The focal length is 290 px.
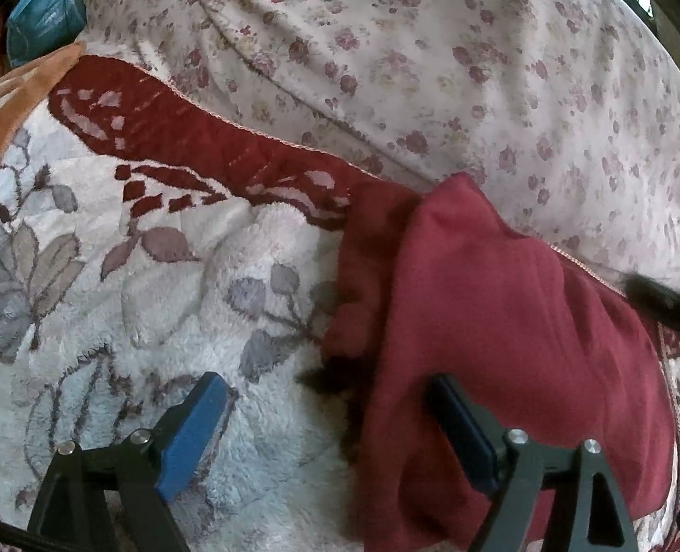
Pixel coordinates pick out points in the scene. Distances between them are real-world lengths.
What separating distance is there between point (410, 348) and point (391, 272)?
1.63 inches

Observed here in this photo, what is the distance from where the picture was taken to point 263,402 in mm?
117

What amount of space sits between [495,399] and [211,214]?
21.5 cm

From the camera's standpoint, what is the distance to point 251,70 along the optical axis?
26.0 cm

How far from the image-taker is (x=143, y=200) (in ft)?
0.67

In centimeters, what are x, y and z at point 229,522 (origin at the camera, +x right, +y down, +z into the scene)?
(-4.3, 9.6, 7.8)

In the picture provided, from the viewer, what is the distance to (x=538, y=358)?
12.1 centimetres

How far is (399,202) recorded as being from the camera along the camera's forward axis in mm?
183

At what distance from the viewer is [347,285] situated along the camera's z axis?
0.14 metres

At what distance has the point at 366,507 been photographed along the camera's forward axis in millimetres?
82

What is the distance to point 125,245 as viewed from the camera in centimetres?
16.9

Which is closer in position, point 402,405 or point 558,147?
point 402,405

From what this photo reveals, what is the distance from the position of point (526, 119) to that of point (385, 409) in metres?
0.35

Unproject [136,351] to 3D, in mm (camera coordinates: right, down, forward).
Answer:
(-104, 37, 119)

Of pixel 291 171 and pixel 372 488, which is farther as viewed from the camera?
pixel 291 171

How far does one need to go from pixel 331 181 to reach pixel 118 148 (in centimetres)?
21.2

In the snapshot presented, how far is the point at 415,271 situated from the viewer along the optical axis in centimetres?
13.7

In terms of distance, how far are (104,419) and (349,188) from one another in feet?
0.84

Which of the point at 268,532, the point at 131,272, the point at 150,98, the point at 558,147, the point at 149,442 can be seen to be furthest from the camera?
the point at 558,147

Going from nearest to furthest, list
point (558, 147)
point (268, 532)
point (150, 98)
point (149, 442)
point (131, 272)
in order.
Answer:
1. point (149, 442)
2. point (268, 532)
3. point (131, 272)
4. point (150, 98)
5. point (558, 147)

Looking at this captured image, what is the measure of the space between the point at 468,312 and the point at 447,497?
0.275 feet

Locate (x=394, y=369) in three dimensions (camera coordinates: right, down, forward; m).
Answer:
(0.021, 0.036, 0.109)
